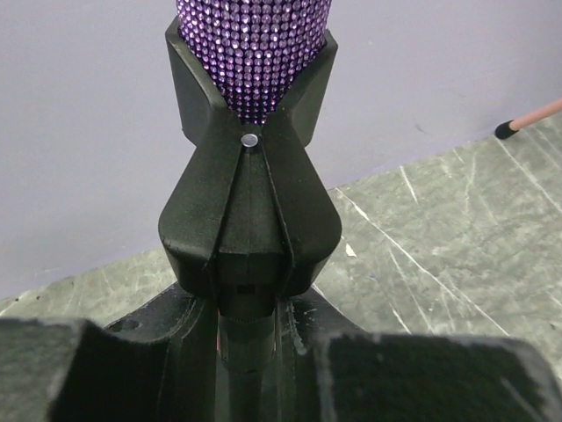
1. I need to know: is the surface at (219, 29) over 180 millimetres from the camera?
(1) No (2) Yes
1
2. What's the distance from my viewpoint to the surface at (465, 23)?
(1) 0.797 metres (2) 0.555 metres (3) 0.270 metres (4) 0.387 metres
4
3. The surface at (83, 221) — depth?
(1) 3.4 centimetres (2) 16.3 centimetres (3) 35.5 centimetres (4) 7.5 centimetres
3
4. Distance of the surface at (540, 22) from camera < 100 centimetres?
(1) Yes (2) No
1
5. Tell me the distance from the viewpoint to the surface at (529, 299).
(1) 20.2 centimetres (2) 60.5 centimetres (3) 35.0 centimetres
3
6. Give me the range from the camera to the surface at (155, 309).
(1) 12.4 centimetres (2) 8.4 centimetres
2
